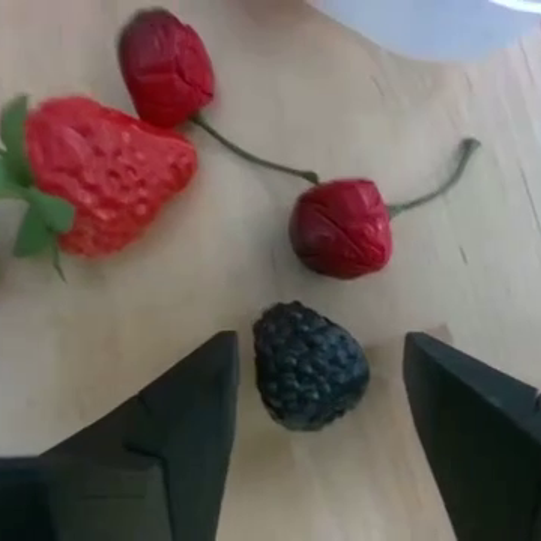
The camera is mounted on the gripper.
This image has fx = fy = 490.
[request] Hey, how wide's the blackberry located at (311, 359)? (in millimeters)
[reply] 23
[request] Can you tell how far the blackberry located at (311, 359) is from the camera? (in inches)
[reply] 4.0
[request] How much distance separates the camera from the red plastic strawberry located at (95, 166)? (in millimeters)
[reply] 90
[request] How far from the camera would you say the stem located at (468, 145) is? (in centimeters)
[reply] 11.9
